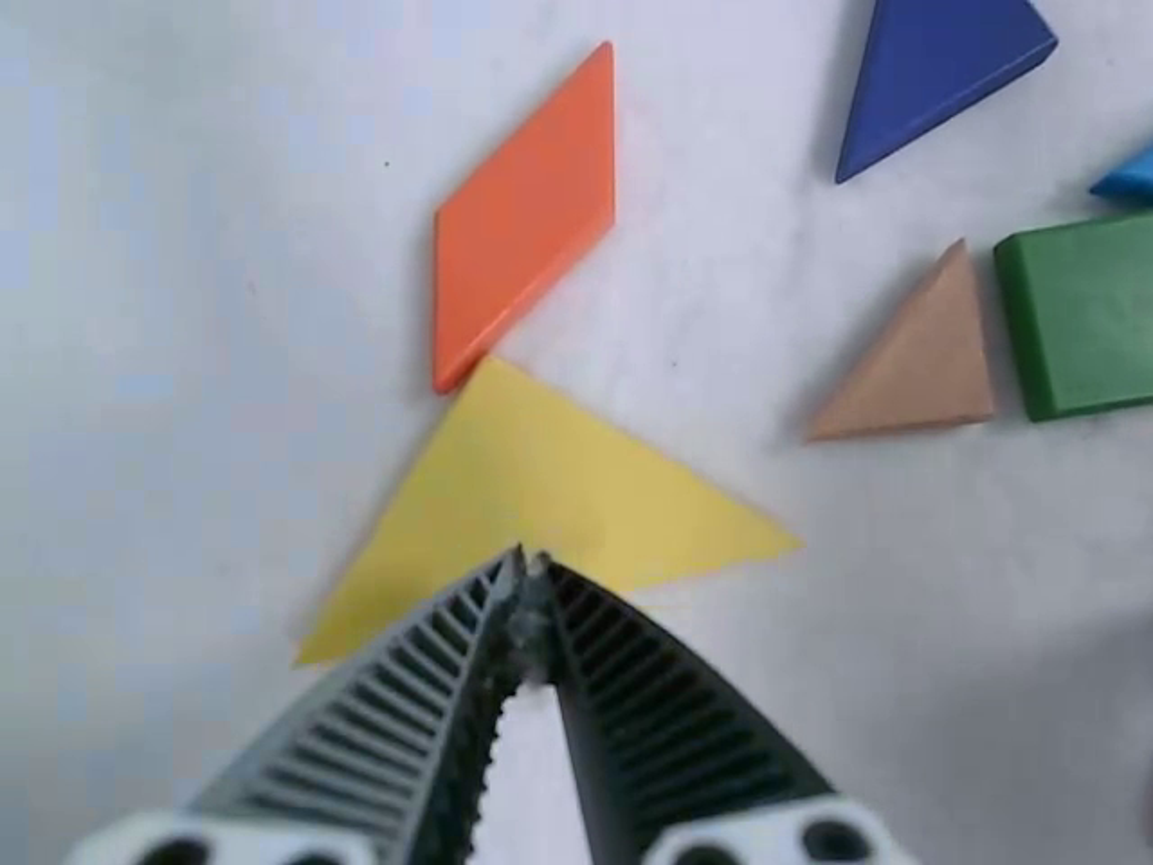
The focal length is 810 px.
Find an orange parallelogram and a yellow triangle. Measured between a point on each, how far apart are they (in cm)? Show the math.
Orange parallelogram: at (526, 217), depth ~ 15.1 cm
Yellow triangle: at (543, 496), depth ~ 14.6 cm
Gap in the image plane ~ 5.2 cm
Depth gap = 15.1 - 14.6 = 0.5 cm
Straight-line distance = sqrt(gap in the image plane**2 + depth gap**2) = sqrt(5.2**2 + 0.5**2) = 5.2 cm
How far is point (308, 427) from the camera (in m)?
0.160
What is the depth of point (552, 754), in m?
0.151
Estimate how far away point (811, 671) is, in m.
0.149
